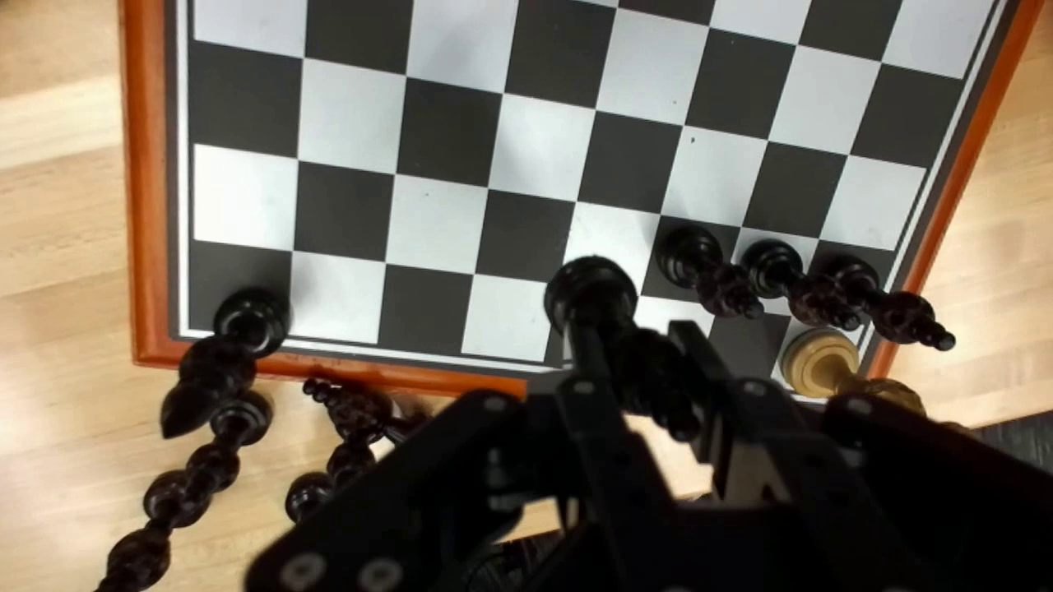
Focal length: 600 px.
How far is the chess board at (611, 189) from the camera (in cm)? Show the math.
Real size ≈ 34.5 cm
Opposite edges: (167, 189), (943, 189)
Size in the image = 943 − 167 = 776 px
Distance = focal length × real size / size in the image = 600 × 34.5 / 776 = 26.7 cm
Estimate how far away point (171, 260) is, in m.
0.260
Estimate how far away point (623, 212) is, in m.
0.271
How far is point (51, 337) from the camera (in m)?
0.286
